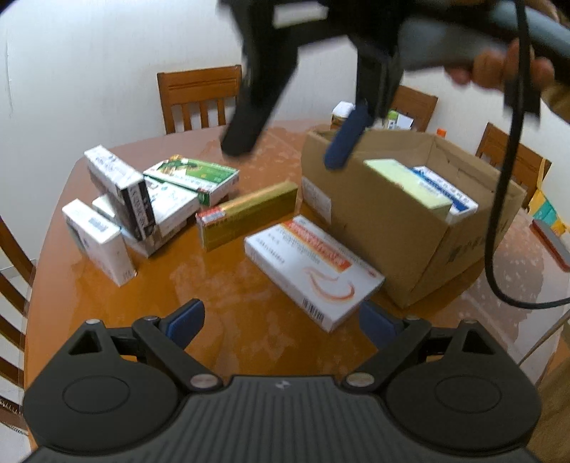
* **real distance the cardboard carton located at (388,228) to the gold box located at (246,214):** 6.0 inches
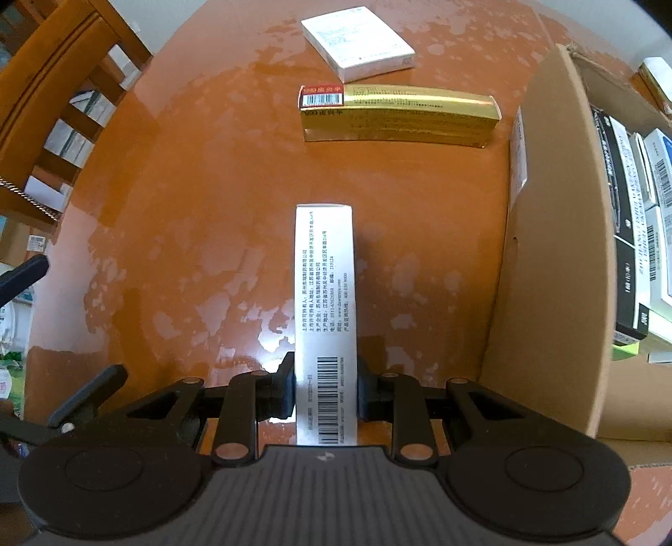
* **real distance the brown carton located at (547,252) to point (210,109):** 10.5 inches
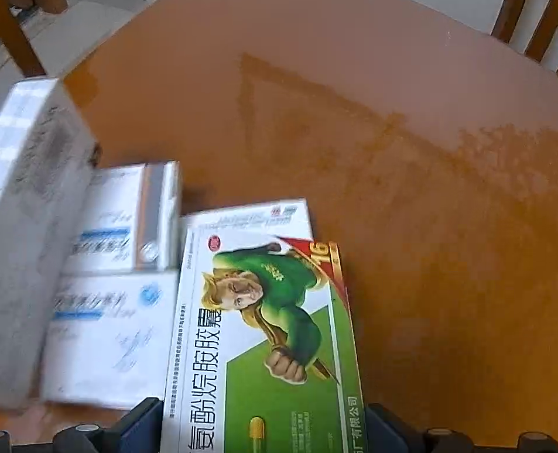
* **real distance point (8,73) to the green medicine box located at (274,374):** 72.3 inches
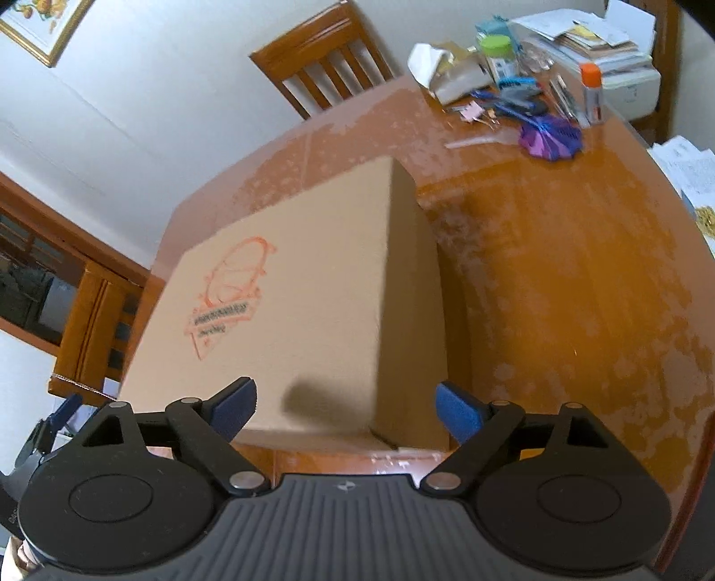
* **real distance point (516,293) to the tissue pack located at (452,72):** 13.7 inches
